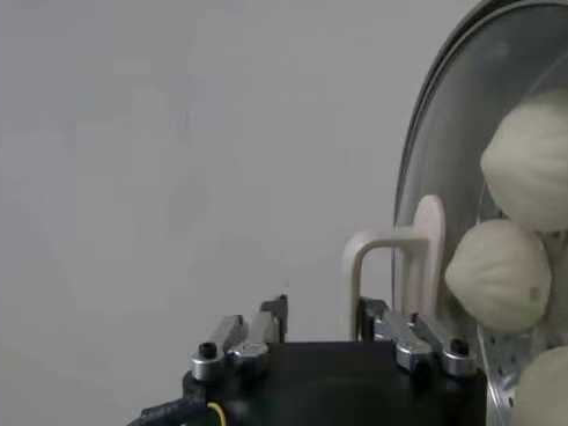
### Looking at this photo, is the steamed baozi at (554, 156) farther from the camera than the spot at pixel (141, 393)?
(1) No
(2) Yes
1

### Looking at this photo, what's the depth of the spot at pixel (229, 39)?
(1) 32 inches
(2) 82 inches
(3) 51 inches
(4) 20 inches
4

### Quick one: depth of the spot at pixel (508, 284)?
(1) 31 inches
(2) 9 inches
(3) 20 inches
(4) 14 inches
2

### What's the z-distance of the spot at pixel (73, 285) from the camera?
(1) 30 inches
(2) 10 inches
(3) 21 inches
(4) 15 inches
3

### How far does the camera sit from the spot at pixel (331, 21)?
(1) 20 inches
(2) 40 inches
1

### Can you estimate how far the spot at pixel (229, 39) is from the steamed baozi at (554, 156)?
(1) 32 inches
(2) 17 inches
2

### From the camera, how far is the spot at pixel (100, 286)?
(1) 96 inches
(2) 21 inches
(3) 45 inches
2

